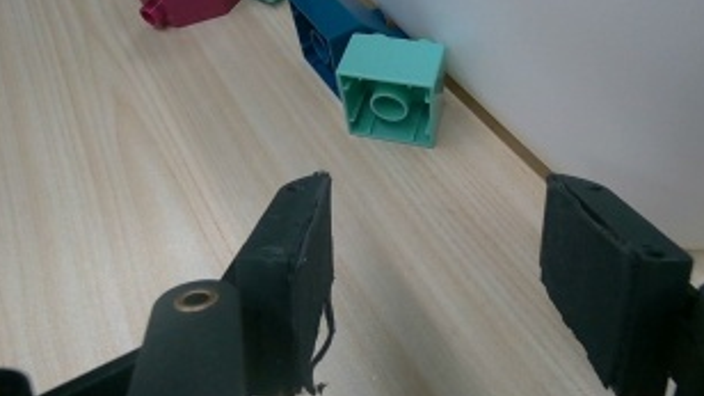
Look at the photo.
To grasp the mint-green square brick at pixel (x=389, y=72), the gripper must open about 0.03 m.
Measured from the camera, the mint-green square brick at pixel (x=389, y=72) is 0.15 m away.
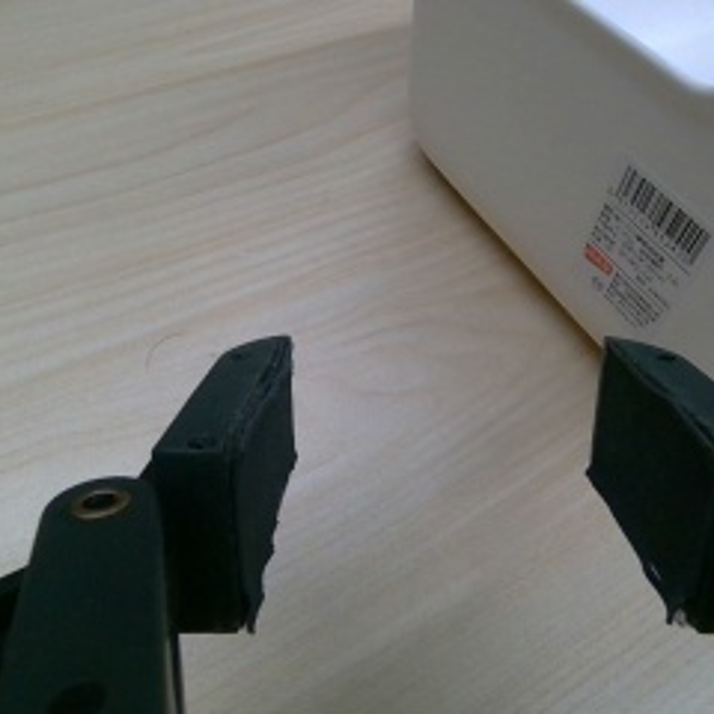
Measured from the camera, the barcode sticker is 0.15 m away.
